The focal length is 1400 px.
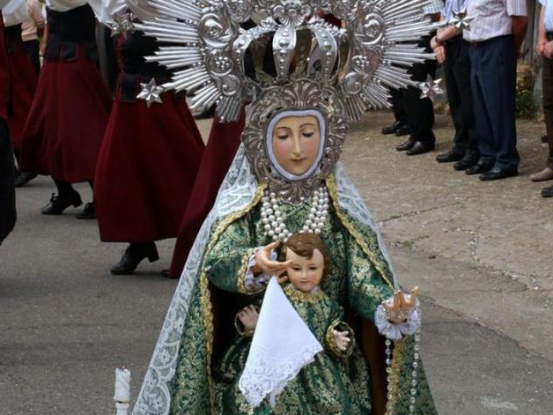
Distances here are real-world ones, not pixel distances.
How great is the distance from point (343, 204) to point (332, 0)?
62 cm

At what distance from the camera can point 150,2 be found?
171 inches

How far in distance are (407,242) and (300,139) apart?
4902mm

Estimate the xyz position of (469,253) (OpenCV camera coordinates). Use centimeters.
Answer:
(118, 28, 860)

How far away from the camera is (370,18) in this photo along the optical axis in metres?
4.26

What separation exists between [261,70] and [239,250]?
551 millimetres

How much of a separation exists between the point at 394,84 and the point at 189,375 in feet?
3.64

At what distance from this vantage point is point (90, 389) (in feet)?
19.8

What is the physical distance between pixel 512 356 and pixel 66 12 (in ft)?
14.5

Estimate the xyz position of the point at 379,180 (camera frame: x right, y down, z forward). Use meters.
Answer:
(0.80, -0.21, 10.89)

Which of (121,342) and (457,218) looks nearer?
(121,342)

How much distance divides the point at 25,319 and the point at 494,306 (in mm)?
2464

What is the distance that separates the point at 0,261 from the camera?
867cm

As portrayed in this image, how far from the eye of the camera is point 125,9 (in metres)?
7.60

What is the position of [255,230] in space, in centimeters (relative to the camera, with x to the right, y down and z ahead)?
(-6, 7, 420)

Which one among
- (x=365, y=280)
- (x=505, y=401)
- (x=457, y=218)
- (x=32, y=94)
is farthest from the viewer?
(x=32, y=94)

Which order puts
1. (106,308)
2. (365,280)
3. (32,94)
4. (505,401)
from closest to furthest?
(365,280)
(505,401)
(106,308)
(32,94)

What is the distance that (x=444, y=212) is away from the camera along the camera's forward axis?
9.66 m

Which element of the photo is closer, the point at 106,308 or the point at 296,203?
the point at 296,203

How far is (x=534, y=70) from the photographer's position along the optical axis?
521 inches

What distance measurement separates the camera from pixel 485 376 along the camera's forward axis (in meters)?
6.27

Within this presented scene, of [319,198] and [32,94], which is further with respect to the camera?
[32,94]

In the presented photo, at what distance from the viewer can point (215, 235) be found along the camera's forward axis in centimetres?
417
